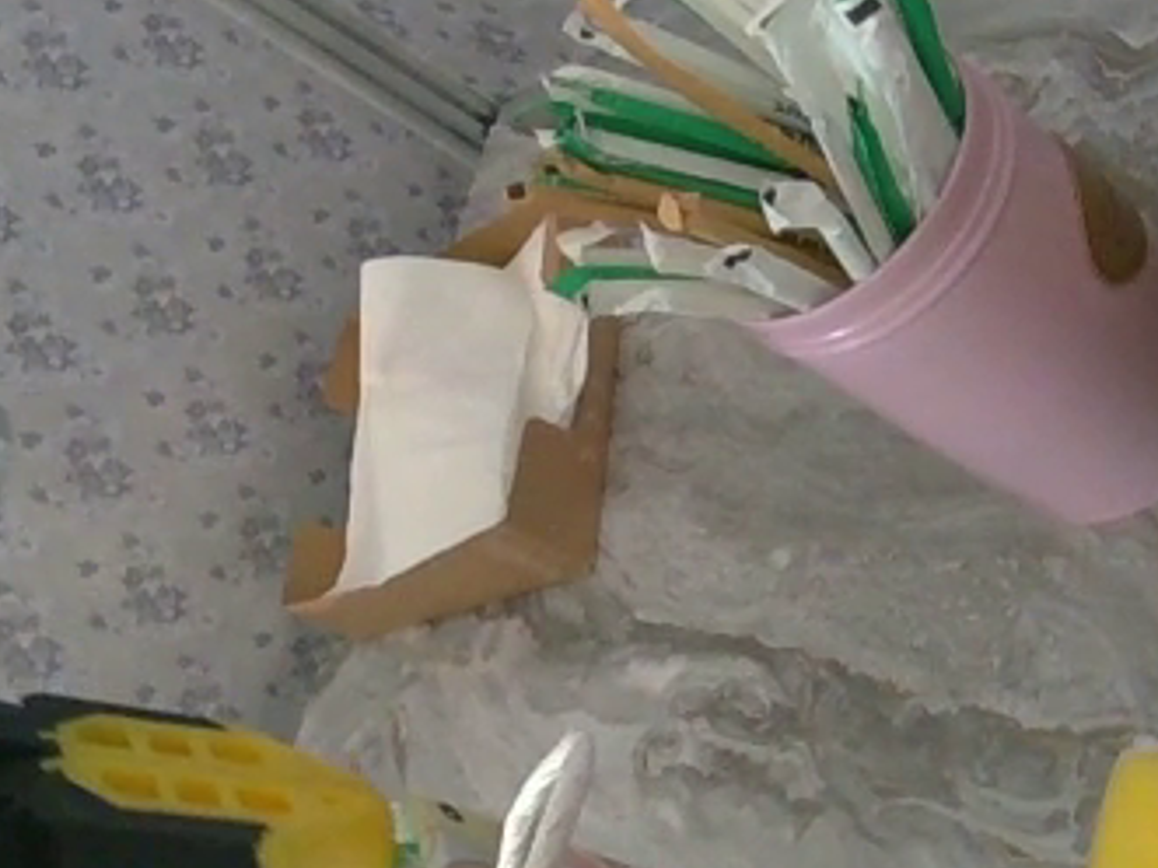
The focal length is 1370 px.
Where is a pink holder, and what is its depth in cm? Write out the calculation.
Pixel: (1030, 337)
Endpoints: (932, 445), (1128, 203)
Span in pixels = √((1128 − 932)² + (445 − 203)²) = 311 px
Real span ≈ 9.6 cm
Distance from the camera = focal length × real span / span in pixels = 1370 × 9.6 / 311 = 42.3 cm
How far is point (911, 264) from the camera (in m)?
0.38
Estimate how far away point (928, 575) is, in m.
0.51
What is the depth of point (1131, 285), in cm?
41.4
